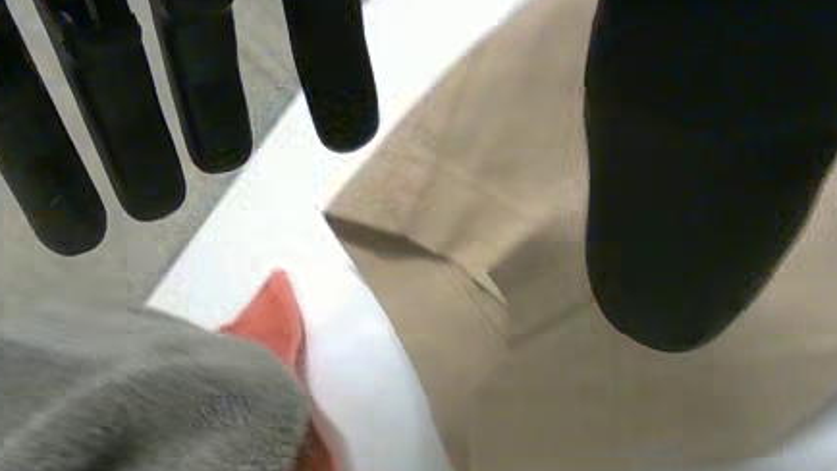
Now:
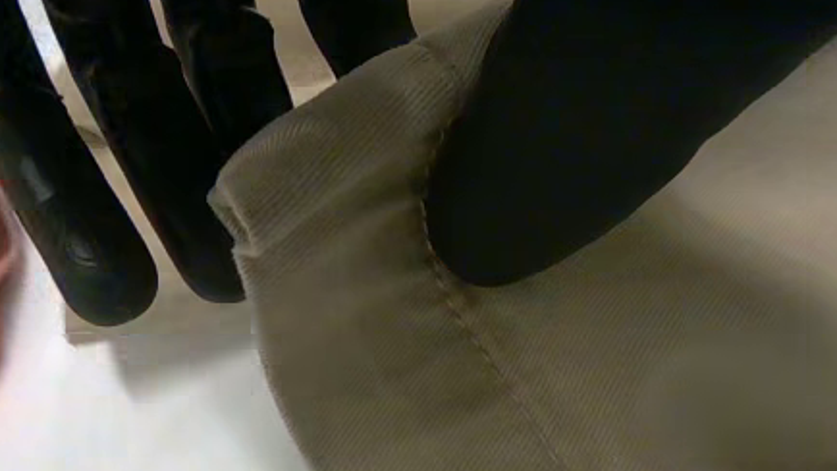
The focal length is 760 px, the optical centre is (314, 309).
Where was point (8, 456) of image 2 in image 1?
out of view
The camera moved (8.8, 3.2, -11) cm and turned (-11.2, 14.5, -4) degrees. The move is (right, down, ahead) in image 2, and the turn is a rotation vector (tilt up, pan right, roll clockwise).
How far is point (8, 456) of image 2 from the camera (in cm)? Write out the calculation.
Match in image 1: out of view, so can't triangulate
Estimated depth ≈ 31.8 cm
